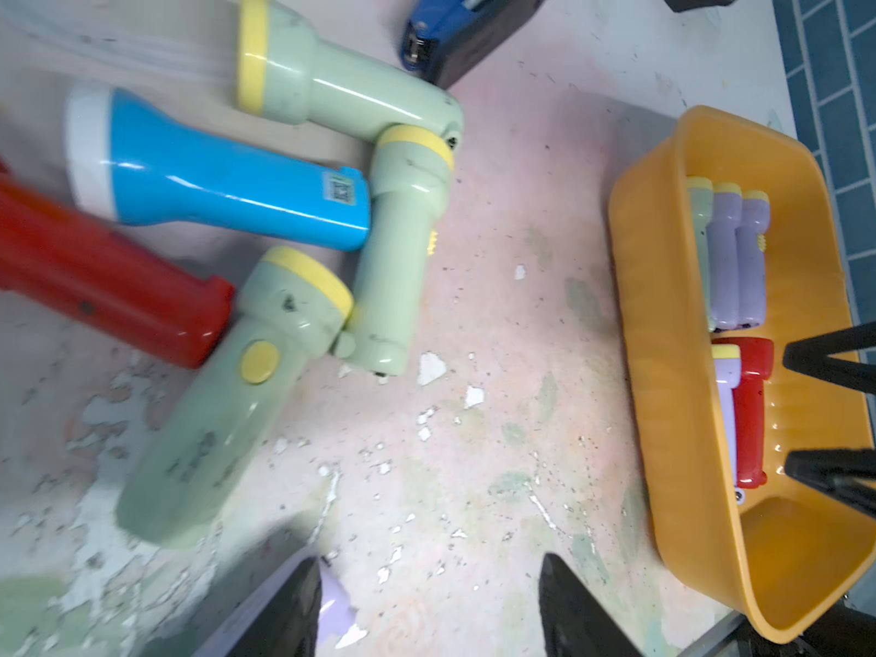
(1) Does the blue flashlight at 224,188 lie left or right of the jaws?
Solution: Left.
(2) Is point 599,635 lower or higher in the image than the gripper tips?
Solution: Lower.
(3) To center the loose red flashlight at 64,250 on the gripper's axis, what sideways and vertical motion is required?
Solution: 12.9 centimeters left / 5.9 centimeters up.
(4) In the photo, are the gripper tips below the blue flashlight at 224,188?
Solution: Yes.
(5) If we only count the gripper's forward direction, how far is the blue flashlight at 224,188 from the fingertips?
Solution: About 10.7 centimeters.
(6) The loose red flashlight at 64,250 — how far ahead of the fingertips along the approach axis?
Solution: About 6.9 centimeters.
